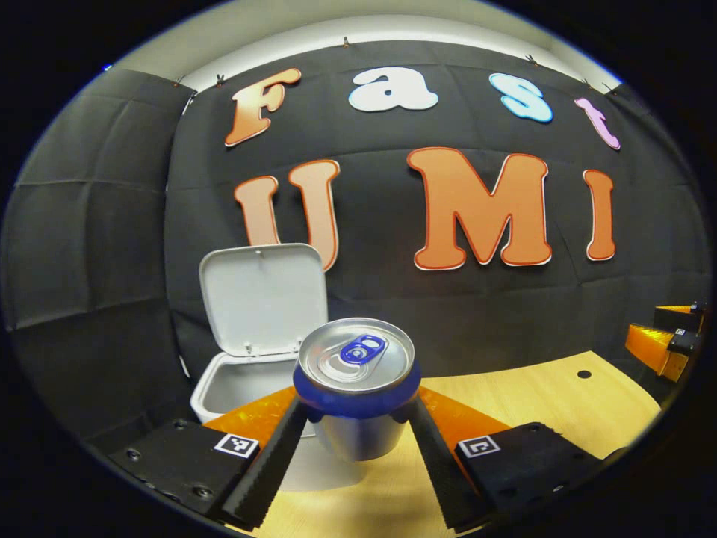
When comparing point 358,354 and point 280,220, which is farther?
point 280,220

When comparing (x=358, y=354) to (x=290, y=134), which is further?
(x=290, y=134)

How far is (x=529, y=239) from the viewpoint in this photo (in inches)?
17.96

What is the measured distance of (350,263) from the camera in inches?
22.37

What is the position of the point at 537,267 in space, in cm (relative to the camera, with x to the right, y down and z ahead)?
(45.1, -0.7, 47.9)

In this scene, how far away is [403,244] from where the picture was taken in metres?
0.533

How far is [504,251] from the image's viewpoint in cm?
48.0

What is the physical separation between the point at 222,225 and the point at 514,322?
0.910 meters

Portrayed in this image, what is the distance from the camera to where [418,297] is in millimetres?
559

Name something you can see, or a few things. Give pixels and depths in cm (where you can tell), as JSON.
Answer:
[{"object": "pop can", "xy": [356, 385], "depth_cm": 9.3}, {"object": "wooden desktop", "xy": [549, 396]}, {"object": "white garbage bin", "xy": [228, 392], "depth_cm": 31.8}]

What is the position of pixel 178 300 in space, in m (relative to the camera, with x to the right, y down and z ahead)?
(-0.617, 0.122, 0.646)

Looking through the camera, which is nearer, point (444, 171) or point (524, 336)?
point (444, 171)

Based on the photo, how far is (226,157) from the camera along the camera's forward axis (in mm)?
600

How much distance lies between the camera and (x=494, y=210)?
460 mm

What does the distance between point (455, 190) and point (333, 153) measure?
0.311m

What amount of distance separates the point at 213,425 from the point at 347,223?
520 mm

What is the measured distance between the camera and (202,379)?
0.887ft

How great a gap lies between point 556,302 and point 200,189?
1148 mm
